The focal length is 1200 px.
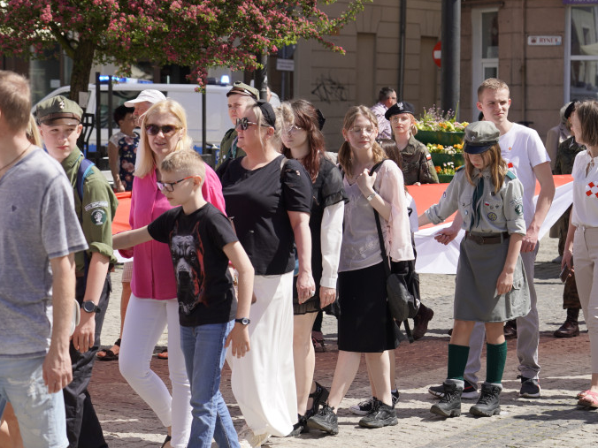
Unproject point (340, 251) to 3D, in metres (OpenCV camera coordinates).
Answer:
(0.24, 0.16, 7.00)

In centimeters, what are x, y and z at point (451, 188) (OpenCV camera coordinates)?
(98, -23, 785)

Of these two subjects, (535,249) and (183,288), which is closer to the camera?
(183,288)

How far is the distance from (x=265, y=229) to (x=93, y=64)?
11.0m

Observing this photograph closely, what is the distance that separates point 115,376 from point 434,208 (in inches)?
104

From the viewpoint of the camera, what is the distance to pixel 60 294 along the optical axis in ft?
14.0

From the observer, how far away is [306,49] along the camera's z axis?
3205cm

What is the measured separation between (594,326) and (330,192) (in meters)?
2.29

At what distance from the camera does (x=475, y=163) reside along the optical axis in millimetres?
7542

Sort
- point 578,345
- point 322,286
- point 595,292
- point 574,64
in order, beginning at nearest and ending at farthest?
point 322,286 → point 595,292 → point 578,345 → point 574,64

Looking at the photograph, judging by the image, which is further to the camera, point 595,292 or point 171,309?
point 595,292

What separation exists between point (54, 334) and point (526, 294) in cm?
414

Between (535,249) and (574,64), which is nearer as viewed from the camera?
(535,249)

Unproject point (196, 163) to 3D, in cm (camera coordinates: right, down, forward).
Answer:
(-48, -29, 562)

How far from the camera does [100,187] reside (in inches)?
220

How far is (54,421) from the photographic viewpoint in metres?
4.40

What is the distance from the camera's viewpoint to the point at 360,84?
34186 mm

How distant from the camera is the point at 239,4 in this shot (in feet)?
50.1

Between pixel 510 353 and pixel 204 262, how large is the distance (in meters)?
4.73

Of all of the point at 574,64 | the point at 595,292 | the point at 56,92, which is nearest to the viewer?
the point at 595,292

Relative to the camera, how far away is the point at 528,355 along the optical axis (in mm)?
8248

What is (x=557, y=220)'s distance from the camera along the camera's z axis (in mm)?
11426

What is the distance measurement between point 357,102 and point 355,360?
91.9 ft
